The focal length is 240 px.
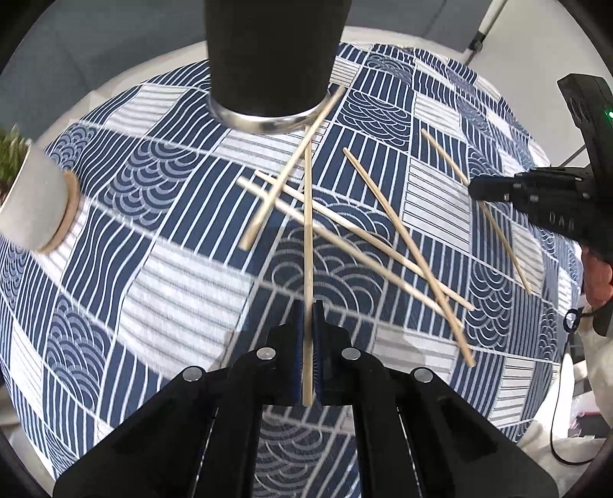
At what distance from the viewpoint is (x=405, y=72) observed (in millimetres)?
250

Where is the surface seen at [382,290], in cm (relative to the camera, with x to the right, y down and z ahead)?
(4.9, 2.6, 14.3)

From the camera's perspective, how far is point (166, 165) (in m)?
0.149

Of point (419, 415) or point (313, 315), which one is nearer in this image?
point (419, 415)

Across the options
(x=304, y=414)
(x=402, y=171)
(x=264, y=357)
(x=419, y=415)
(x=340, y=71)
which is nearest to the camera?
(x=419, y=415)

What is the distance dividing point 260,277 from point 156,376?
0.298 ft

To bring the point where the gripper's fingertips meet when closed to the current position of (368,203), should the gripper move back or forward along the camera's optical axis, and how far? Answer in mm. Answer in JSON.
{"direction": "forward", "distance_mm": 31}

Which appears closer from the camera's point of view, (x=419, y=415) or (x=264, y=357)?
(x=419, y=415)

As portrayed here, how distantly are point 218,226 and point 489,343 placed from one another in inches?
8.96

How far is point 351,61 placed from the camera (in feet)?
0.765

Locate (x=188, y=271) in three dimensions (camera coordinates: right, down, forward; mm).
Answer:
(-70, 13, 129)

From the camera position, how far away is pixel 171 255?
130 mm

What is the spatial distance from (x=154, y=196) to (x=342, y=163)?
0.142 m

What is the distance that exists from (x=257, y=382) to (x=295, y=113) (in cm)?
18.3

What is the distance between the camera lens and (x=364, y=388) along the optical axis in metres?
0.063

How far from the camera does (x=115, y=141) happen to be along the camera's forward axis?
0.149 metres

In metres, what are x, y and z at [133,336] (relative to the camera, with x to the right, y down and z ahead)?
(-0.106, 0.053, 0.109)

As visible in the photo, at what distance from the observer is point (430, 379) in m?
0.063

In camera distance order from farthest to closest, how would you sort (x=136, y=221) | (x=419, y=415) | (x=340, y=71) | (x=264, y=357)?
(x=340, y=71) > (x=136, y=221) > (x=264, y=357) > (x=419, y=415)

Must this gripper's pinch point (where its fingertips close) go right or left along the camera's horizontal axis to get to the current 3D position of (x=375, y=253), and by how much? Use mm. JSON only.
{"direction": "right", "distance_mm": 46}

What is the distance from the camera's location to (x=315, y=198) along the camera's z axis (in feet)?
0.514

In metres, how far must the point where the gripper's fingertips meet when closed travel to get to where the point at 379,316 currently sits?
0.047

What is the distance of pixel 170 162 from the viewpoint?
0.150 m

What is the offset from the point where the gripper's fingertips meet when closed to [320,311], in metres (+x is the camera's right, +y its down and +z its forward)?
(0.008, -0.005, -0.019)

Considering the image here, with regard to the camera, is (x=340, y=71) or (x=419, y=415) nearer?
(x=419, y=415)

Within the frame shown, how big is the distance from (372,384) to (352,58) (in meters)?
0.349

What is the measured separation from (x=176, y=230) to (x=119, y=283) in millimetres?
54
